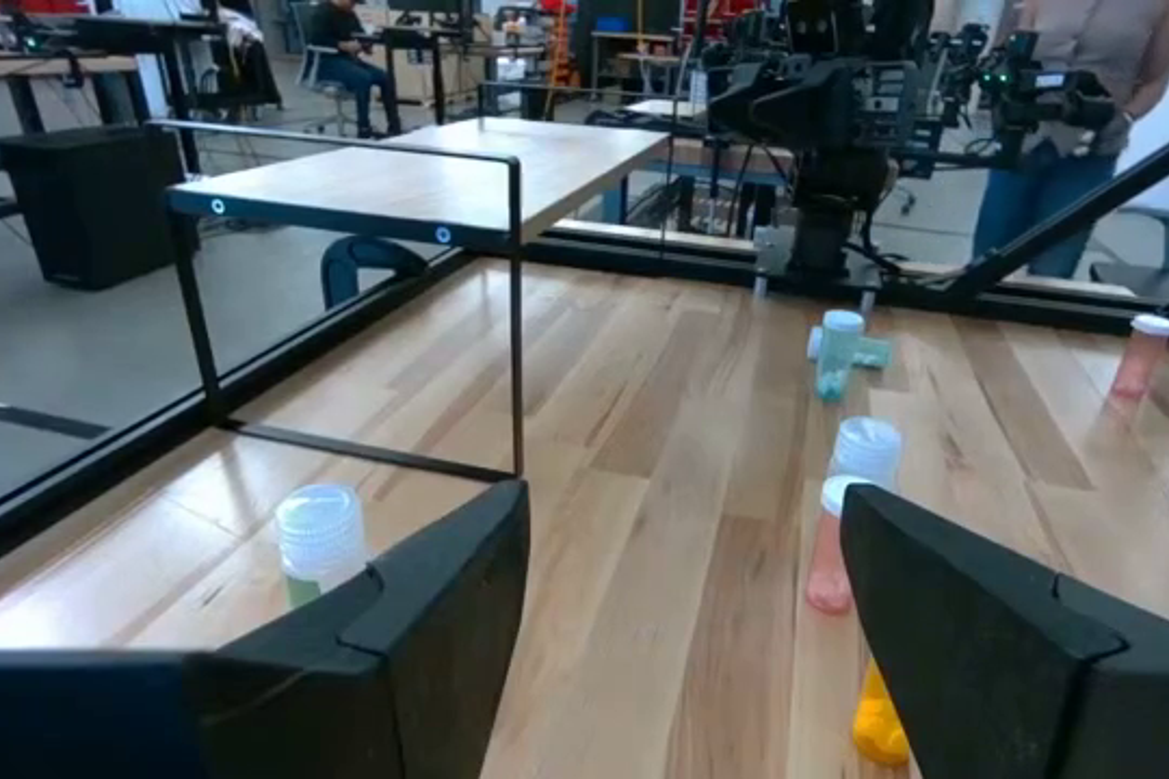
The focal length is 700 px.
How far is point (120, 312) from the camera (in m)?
2.622
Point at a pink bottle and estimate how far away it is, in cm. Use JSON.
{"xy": [1154, 327], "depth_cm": 52.5}
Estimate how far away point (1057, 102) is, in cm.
47.2
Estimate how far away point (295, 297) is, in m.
2.725
